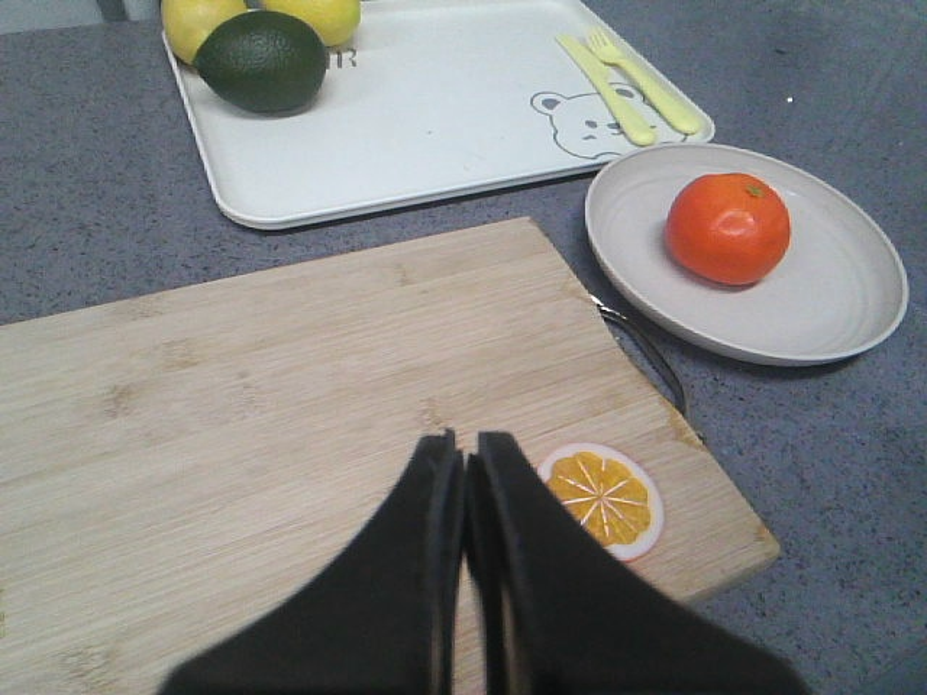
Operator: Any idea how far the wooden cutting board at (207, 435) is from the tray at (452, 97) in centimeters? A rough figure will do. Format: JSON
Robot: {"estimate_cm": 34}
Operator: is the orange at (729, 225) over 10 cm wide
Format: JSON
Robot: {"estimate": false}
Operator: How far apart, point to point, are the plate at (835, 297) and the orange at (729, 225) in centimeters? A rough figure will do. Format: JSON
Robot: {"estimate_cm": 10}
